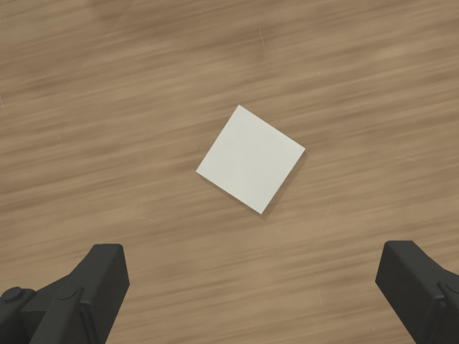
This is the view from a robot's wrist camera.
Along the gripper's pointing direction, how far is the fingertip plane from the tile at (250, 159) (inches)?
4.4
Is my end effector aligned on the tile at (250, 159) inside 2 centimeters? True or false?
True.
